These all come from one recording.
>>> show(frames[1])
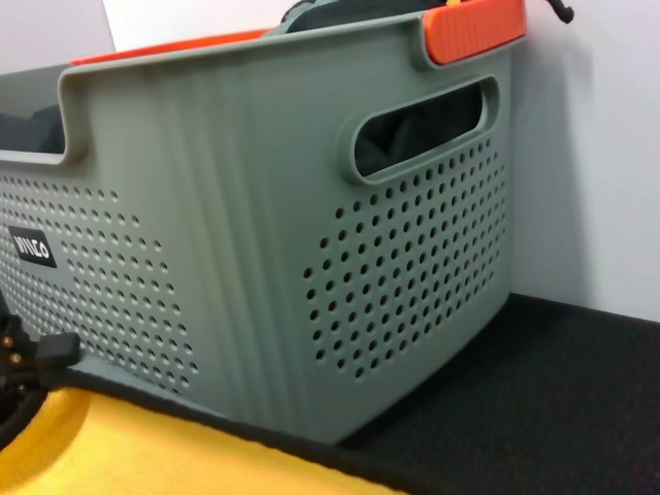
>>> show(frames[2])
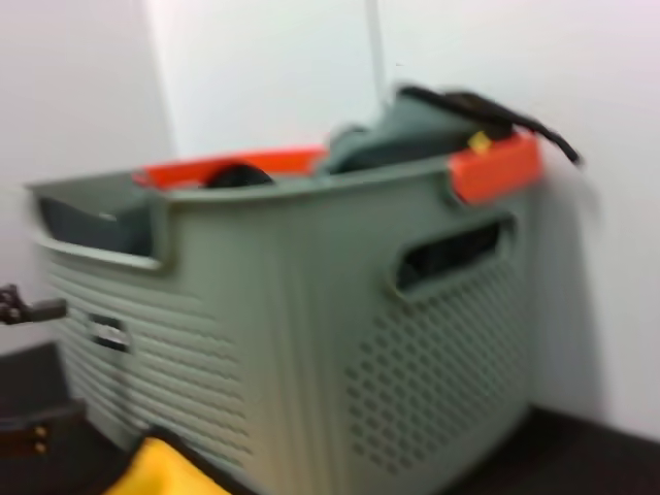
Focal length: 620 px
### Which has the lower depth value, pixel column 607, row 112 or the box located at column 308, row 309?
the box located at column 308, row 309

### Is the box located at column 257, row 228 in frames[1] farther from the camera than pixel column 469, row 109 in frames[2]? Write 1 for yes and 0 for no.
0

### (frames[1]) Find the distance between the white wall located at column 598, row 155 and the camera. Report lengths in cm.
37.5 centimetres

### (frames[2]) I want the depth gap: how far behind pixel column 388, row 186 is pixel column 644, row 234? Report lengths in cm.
10.3 centimetres

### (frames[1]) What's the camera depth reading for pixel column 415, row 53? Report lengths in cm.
26.3 centimetres

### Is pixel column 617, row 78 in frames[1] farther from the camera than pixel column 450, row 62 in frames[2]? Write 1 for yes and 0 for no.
0

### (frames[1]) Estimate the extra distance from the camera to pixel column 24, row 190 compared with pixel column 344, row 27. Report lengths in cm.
9.5 centimetres

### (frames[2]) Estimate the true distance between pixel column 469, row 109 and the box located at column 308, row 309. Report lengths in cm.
18.1 centimetres

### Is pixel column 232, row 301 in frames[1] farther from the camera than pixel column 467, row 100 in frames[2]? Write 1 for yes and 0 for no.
0

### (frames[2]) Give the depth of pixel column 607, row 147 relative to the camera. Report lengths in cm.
40.5 centimetres

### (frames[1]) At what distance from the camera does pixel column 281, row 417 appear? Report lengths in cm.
28.2 centimetres

